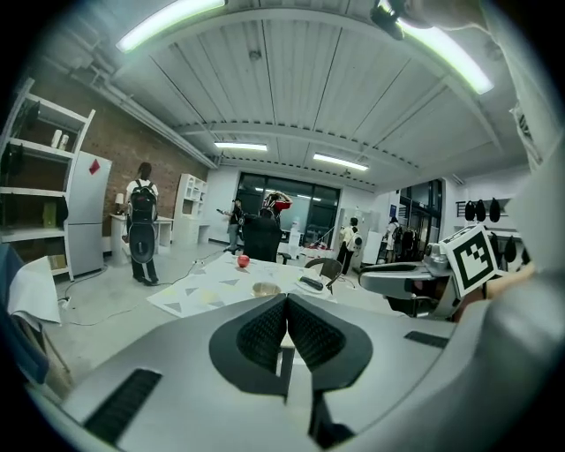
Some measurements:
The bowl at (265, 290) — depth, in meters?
roughly 0.536 meters
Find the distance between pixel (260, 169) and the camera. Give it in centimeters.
roughly 409.6 centimeters
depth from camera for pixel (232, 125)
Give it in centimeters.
roughly 222.1 centimeters
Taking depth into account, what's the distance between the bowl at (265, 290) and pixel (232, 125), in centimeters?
roughly 305.5 centimeters
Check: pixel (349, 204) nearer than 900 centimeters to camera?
yes
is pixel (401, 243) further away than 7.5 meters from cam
no
